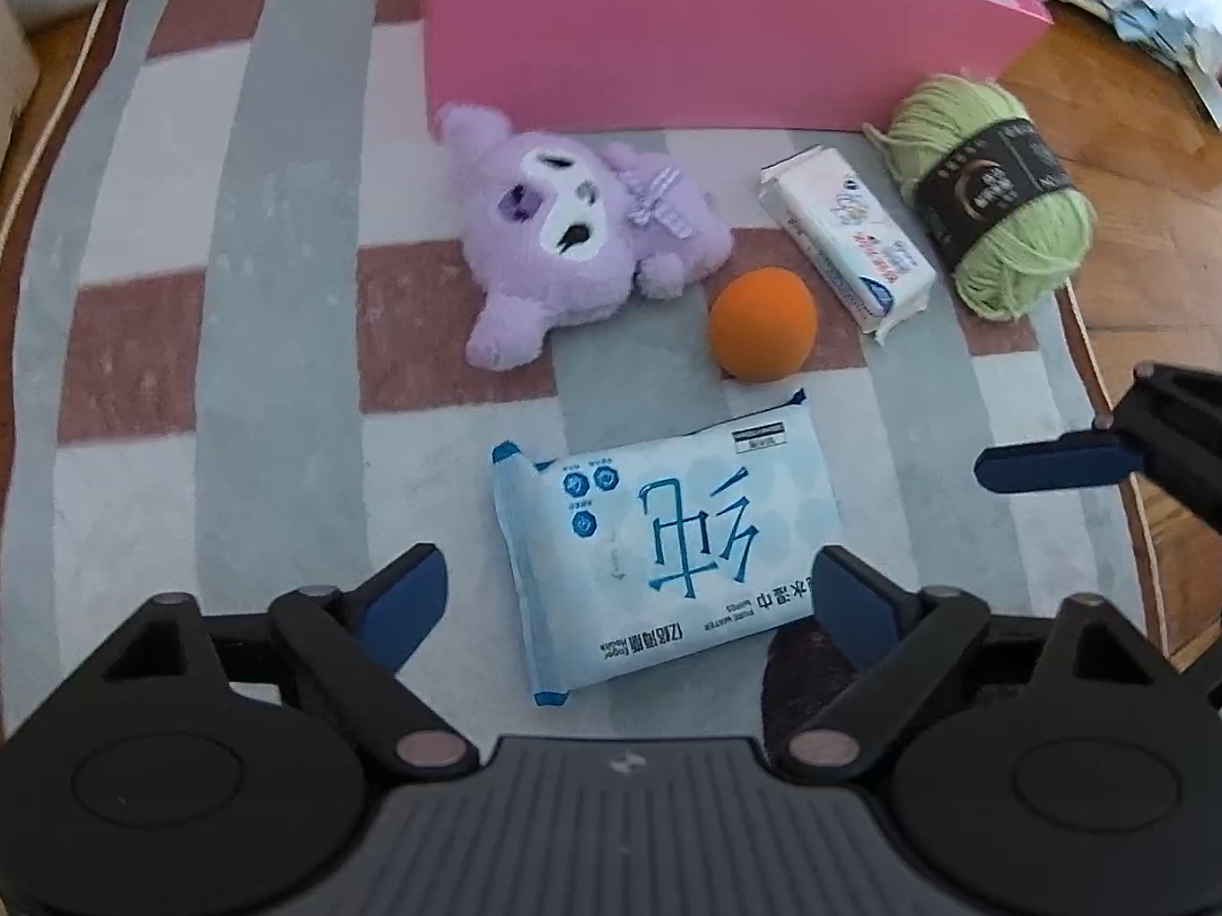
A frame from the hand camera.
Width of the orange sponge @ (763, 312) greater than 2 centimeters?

Yes

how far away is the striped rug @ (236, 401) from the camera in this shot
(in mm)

Roughly 215 millimeters

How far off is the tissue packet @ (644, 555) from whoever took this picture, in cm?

Roughly 20.7 centimeters

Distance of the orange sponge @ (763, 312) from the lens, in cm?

Roughly 23.6 centimeters

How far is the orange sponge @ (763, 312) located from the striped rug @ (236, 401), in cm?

Roughly 19.4 centimeters

